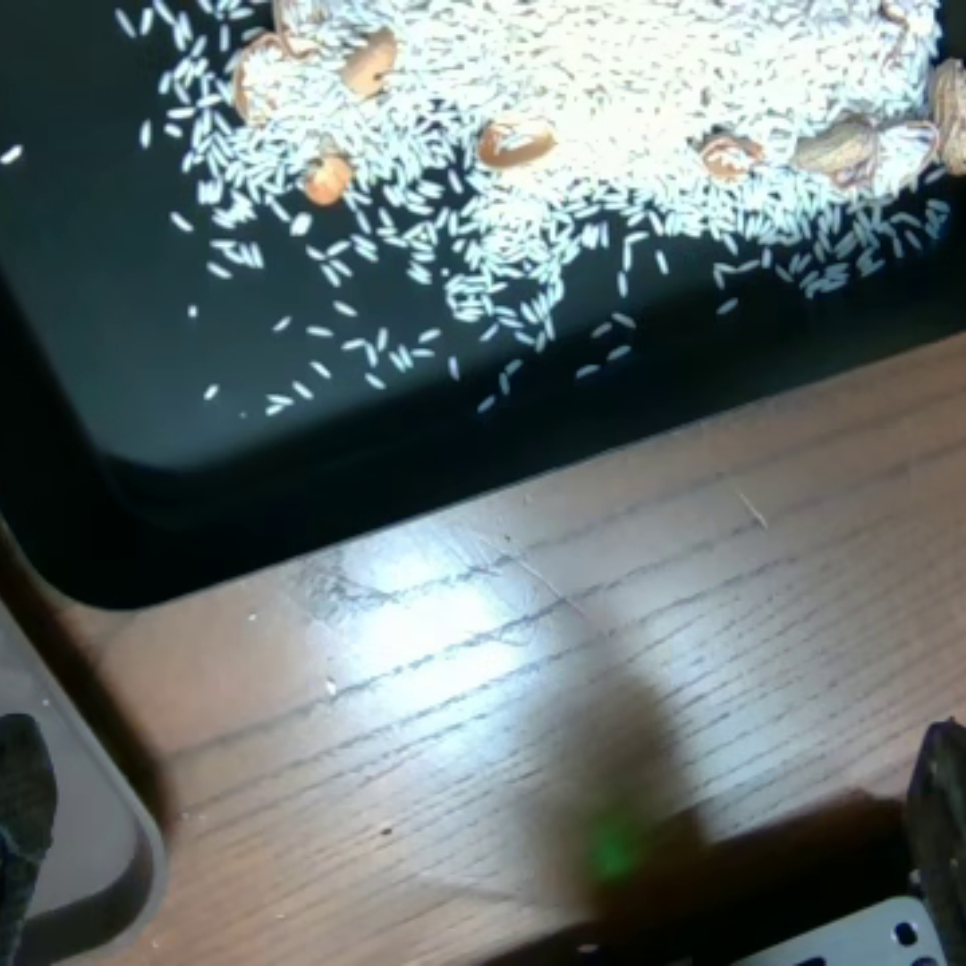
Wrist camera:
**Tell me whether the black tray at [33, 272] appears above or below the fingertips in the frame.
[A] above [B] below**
[A] above

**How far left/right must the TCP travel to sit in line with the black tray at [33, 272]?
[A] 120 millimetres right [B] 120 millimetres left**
[B] 120 millimetres left

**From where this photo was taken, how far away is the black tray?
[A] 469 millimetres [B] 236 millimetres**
[B] 236 millimetres

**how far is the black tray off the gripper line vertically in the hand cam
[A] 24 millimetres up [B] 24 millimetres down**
[A] 24 millimetres up

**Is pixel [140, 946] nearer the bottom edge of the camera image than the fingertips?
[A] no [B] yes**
[B] yes

